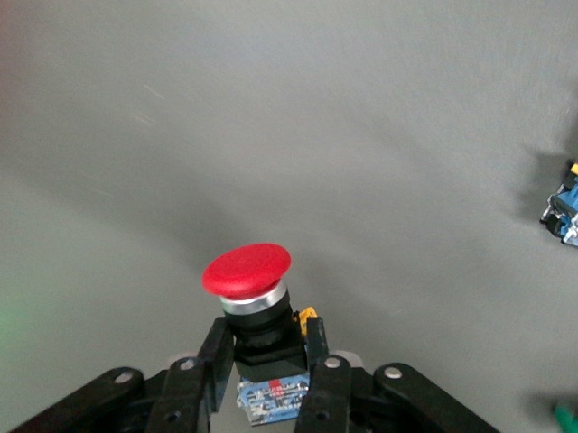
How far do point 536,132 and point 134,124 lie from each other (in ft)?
0.798

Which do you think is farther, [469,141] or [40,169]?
[40,169]

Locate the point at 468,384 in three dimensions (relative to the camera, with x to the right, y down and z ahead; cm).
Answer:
(13.5, 12.6, 26.5)

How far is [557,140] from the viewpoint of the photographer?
191 millimetres

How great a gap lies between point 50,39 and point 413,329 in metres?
0.310

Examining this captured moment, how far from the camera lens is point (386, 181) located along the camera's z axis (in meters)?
0.216

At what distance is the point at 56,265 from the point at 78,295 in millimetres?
31

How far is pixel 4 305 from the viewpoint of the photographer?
32.2cm

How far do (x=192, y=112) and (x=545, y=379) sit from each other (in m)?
0.309

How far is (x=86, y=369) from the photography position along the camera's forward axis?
33.7 cm

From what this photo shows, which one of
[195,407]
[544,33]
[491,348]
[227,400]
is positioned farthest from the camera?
[227,400]

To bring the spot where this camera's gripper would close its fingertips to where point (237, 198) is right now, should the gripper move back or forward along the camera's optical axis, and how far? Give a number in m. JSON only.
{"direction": "forward", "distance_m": 0.074}

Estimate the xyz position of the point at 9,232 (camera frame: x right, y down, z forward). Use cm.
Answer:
(-23.3, 1.0, 28.6)

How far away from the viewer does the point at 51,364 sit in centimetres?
34.5

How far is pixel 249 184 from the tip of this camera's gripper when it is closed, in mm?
111

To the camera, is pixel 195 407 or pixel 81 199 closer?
pixel 195 407

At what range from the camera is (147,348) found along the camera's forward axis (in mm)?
311

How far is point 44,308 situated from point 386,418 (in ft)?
1.080

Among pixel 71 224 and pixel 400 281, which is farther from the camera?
pixel 71 224

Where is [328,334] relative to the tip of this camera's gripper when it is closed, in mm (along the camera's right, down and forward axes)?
(38, 25, 104)

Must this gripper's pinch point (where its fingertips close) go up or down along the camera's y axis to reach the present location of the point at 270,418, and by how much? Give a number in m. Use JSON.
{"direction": "down", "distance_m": 0.026}

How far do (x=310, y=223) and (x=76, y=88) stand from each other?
0.583 feet

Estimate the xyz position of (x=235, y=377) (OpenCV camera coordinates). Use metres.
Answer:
(-0.049, 0.135, 0.299)

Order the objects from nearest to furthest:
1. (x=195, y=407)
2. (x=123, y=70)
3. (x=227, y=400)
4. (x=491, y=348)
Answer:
(x=195, y=407) < (x=123, y=70) < (x=491, y=348) < (x=227, y=400)

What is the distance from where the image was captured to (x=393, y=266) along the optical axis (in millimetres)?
238

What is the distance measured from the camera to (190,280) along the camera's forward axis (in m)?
0.273

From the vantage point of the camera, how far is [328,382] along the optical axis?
106mm
